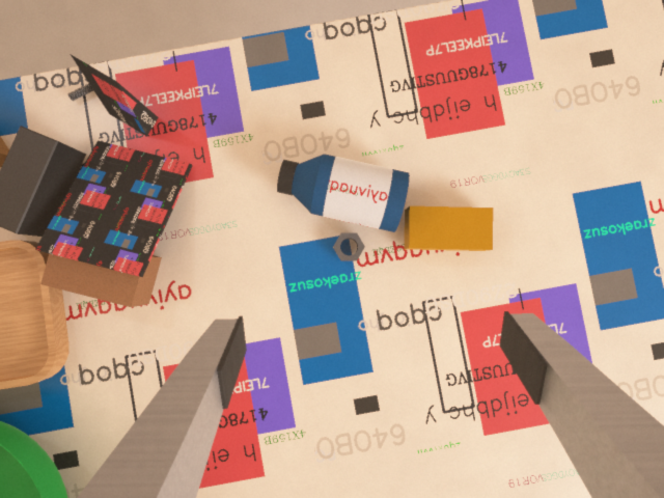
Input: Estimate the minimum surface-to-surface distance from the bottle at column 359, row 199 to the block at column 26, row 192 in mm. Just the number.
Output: 192
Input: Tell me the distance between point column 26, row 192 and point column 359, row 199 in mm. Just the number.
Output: 285
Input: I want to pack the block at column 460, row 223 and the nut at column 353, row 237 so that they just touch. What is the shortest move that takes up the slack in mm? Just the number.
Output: 38
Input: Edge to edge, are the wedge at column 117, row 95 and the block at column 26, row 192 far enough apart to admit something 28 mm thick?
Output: Yes
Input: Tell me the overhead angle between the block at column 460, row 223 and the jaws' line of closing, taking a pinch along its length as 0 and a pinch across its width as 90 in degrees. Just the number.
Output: 2
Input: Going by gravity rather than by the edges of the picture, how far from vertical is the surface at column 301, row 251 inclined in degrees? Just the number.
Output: 90
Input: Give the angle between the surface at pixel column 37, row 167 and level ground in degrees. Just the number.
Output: 1
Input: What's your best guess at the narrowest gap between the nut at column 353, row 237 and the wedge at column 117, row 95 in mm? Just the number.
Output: 209
